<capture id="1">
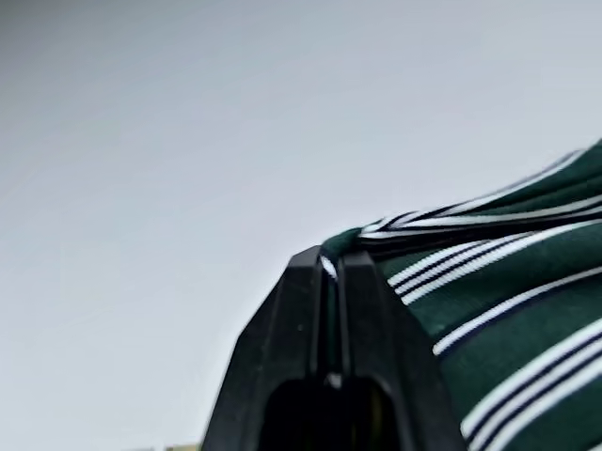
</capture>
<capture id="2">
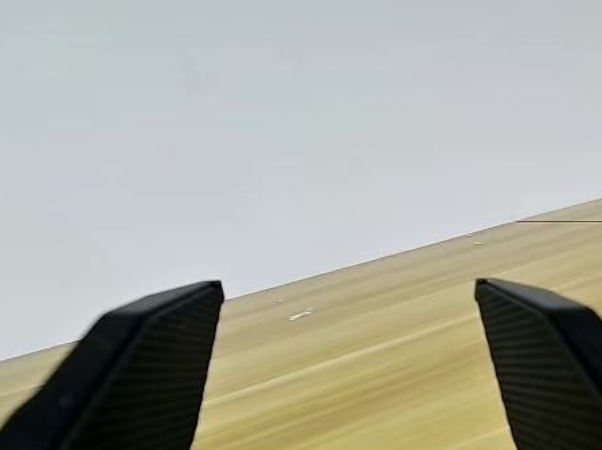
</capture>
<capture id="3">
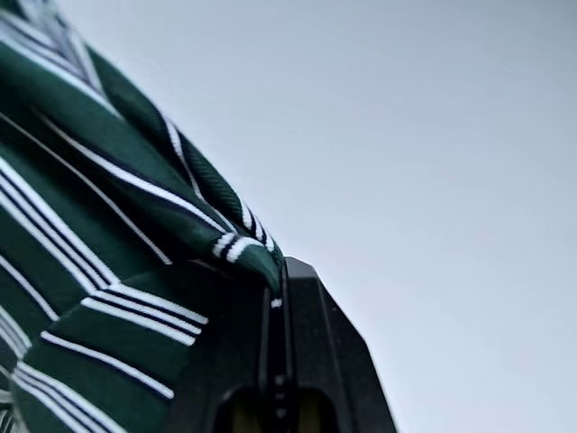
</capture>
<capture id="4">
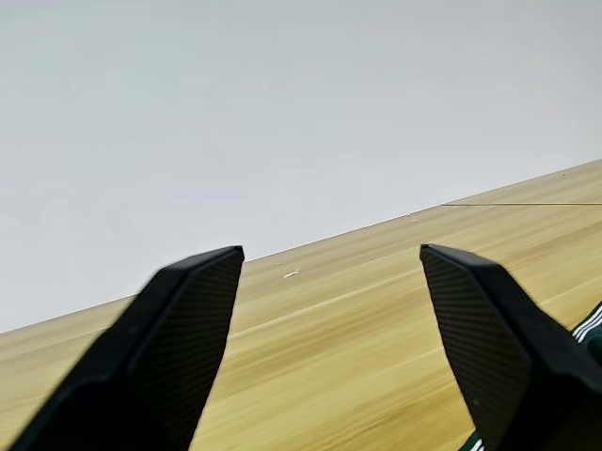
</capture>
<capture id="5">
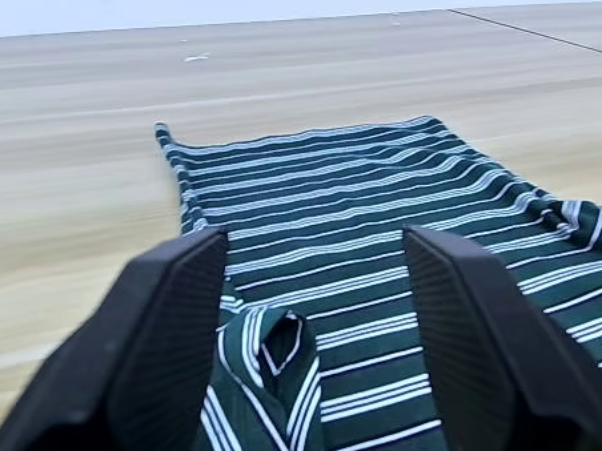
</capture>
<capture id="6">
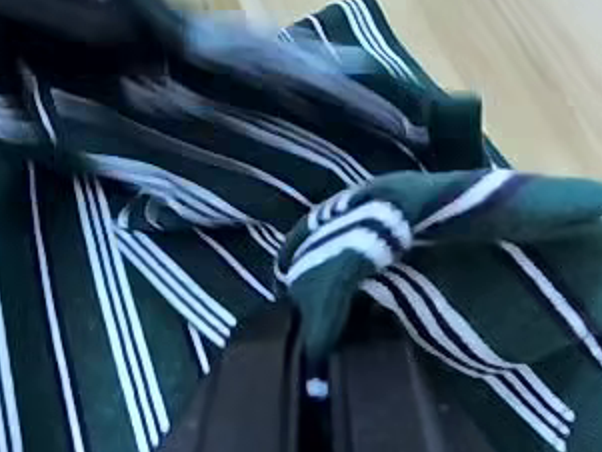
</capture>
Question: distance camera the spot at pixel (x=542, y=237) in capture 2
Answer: Around 587 mm.

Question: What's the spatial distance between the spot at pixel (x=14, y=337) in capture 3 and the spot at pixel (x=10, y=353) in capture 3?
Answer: Roughly 7 mm.

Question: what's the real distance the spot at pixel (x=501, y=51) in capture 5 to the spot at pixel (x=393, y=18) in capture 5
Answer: approx 209 mm

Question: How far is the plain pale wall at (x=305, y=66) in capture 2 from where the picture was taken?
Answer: 563 mm.

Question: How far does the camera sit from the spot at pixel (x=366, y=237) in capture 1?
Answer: Approximately 100 mm.

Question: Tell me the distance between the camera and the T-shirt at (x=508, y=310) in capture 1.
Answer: I'd say 87 mm.

